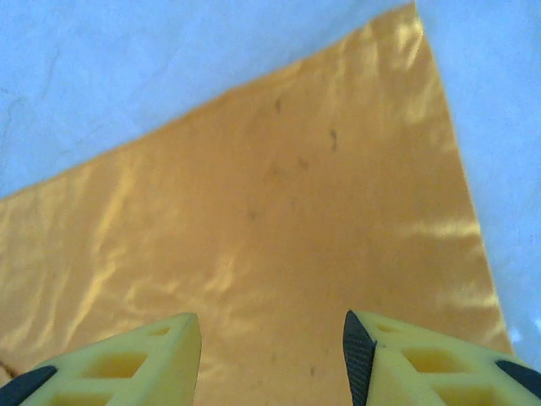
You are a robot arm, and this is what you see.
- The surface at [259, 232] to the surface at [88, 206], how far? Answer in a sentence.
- distance from the surface at [259, 232] to the surface at [88, 206] is roughly 13.9 centimetres
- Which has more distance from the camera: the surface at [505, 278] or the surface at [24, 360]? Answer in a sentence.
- Between the surface at [24, 360] and the surface at [505, 278], the greater distance from the camera belongs to the surface at [24, 360].
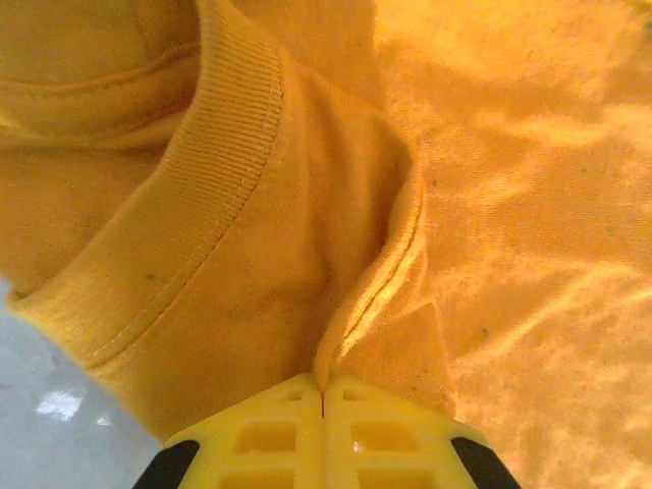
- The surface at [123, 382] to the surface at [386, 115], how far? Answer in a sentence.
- distance from the surface at [123, 382] to the surface at [386, 115] is roughly 8.7 centimetres
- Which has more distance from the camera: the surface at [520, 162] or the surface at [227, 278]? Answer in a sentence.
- Between the surface at [227, 278] and the surface at [520, 162], the greater distance from the camera belongs to the surface at [520, 162].
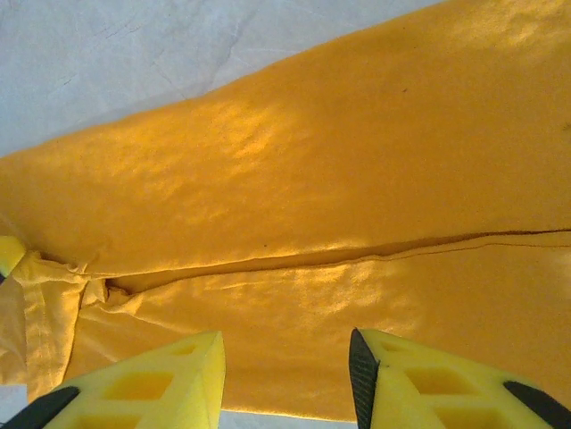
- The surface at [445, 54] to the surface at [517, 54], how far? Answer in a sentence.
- distance from the surface at [445, 54] to the surface at [517, 54] is roughly 2.9 centimetres
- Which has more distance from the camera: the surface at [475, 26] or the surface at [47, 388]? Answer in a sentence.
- Between the surface at [47, 388] and the surface at [475, 26], the greater distance from the camera belongs to the surface at [47, 388].
